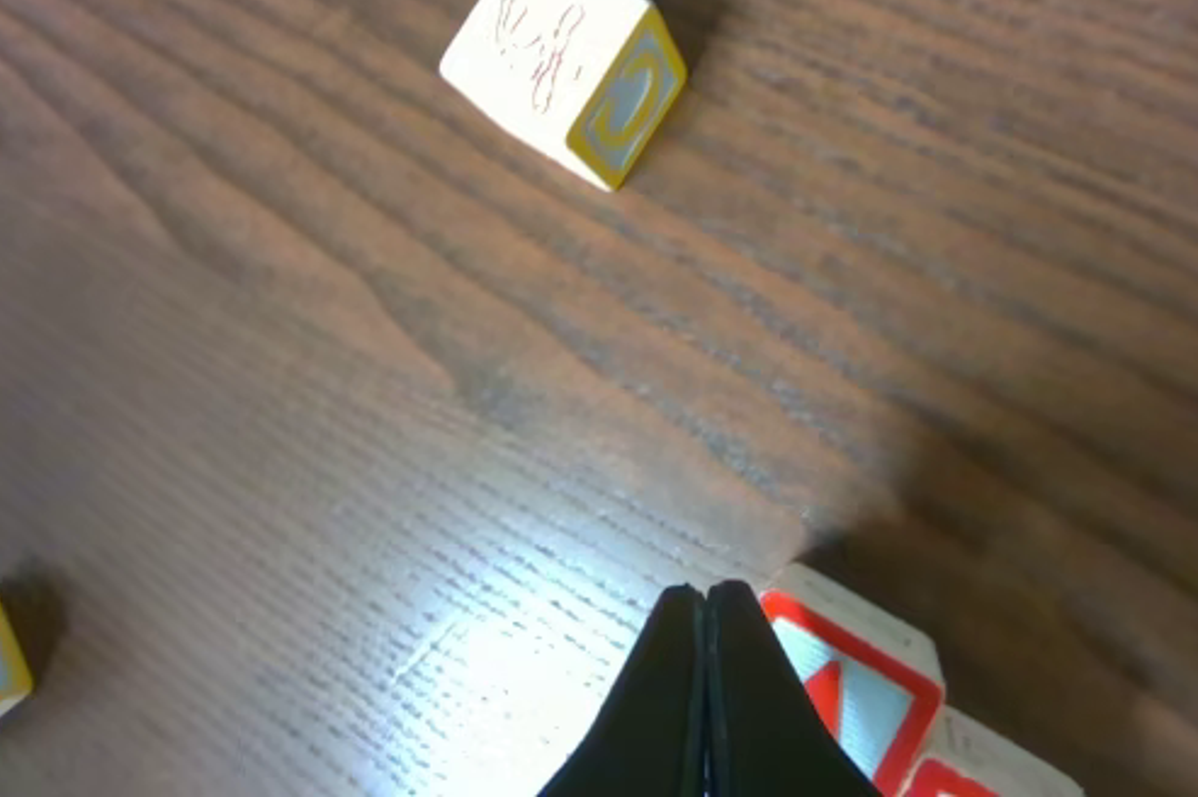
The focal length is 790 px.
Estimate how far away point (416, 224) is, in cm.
17.6
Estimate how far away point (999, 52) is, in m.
0.15
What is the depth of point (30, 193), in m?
0.20
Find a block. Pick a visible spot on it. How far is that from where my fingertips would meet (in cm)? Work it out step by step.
Where the fingertips would meet: pixel (693, 645), depth ~ 9.5 cm
Block: pixel (564, 64), depth ~ 13.8 cm
Ahead = object depth - fingertip depth = 13.8 - 9.5 = 4.3 cm
Right of the fingertips ~ -2.3 cm
Down from the fingertips ~ -8.6 cm
Distance = sqrt(ahead**2 + right**2 + down**2) = sqrt(4.3**2 + (-2.3)**2 + (-8.6)**2) = 9.9 cm
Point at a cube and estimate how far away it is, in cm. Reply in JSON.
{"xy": [866, 662], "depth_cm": 11.6}
